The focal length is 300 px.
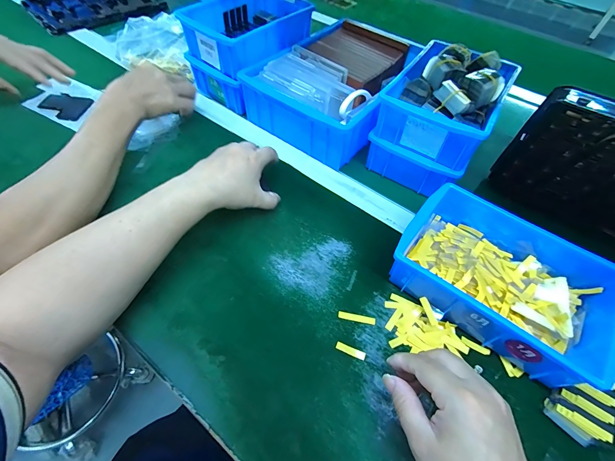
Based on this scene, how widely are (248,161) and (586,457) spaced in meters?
0.429

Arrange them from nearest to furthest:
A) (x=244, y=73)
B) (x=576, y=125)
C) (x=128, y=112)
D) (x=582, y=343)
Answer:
(x=576, y=125) < (x=582, y=343) < (x=128, y=112) < (x=244, y=73)

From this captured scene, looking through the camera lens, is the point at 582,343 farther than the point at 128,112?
No

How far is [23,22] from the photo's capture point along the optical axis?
0.701 m

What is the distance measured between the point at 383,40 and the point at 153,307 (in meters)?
0.586

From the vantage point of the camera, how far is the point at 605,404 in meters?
0.280

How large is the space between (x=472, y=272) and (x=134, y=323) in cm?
35.5

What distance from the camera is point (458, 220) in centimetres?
38.3

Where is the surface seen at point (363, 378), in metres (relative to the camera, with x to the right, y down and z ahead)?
(0.054, 0.143, 0.292)

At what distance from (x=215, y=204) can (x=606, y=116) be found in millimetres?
345

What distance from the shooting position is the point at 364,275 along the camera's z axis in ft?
1.167

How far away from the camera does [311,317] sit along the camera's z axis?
0.321 metres

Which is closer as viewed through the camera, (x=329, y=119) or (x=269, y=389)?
(x=269, y=389)

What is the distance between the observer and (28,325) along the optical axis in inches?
8.99

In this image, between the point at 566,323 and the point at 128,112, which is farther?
the point at 128,112

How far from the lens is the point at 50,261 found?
0.246m

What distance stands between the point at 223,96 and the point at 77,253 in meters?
0.372

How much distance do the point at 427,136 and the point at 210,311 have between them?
1.067 ft

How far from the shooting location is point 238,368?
289 millimetres

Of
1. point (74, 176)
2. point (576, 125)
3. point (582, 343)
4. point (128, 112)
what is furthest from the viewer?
point (128, 112)

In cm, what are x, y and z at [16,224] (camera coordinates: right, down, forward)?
(-28.2, -0.6, 29.2)

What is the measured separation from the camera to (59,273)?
24.5 centimetres

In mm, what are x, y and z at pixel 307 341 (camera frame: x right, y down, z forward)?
(0, 114, 308)
